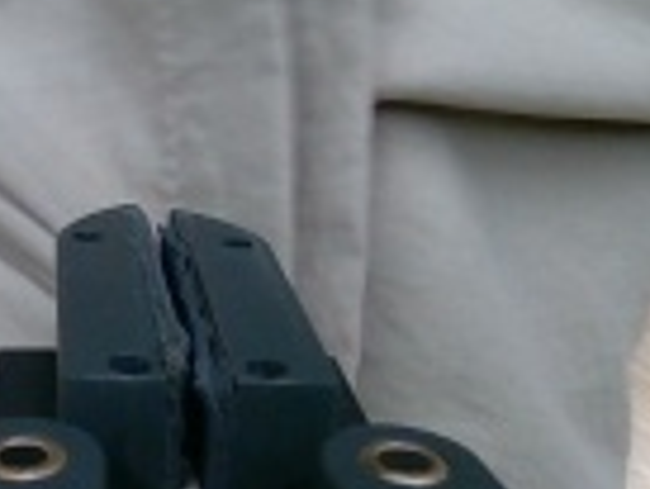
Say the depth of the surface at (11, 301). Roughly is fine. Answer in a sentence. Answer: The scene depth at the surface at (11, 301) is 0.15 metres.
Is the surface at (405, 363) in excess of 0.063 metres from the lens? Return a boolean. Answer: true
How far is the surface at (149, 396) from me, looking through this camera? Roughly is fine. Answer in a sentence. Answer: The depth of the surface at (149, 396) is 0.08 metres.
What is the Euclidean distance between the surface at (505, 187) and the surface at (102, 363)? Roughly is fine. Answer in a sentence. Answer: In the real scene, the surface at (505, 187) and the surface at (102, 363) are separated by 0.11 metres, point to point.
